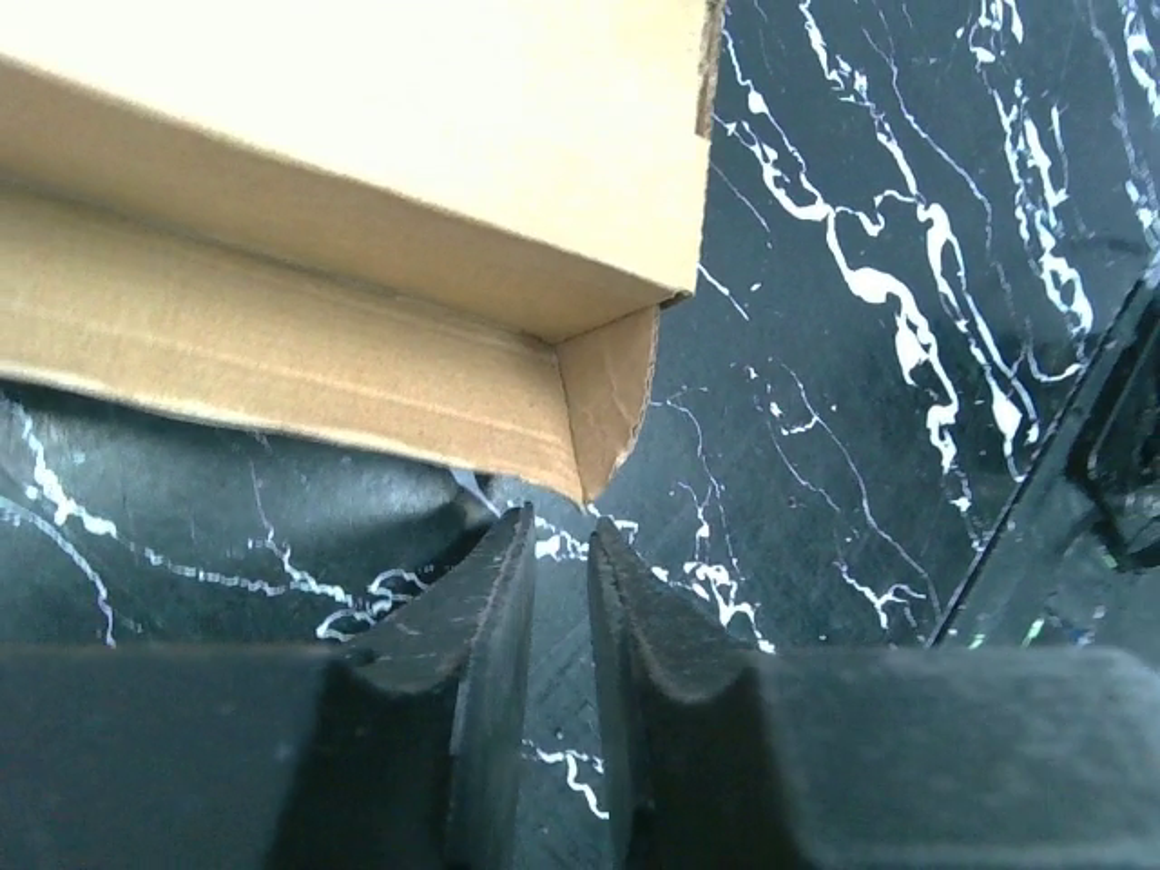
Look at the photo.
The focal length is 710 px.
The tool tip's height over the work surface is 0.019 m.
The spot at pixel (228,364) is 0.023 m above the work surface.
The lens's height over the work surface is 0.150 m.
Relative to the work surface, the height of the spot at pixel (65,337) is 0.023 m.
